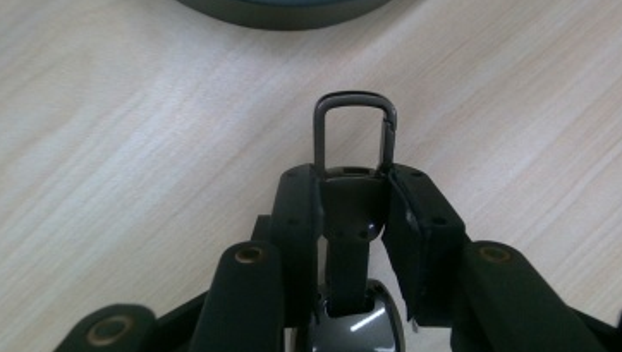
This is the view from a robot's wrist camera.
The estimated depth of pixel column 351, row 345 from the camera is 9.8 cm.
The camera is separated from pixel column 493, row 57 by 14.8 cm.
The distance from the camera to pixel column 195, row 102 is 13.5 cm.
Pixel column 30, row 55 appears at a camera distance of 12.6 cm.
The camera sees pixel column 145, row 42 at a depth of 13.1 cm.
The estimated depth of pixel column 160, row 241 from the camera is 14.0 cm.
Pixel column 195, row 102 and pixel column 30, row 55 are 5.6 cm apart.
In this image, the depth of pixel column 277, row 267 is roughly 6.9 cm.
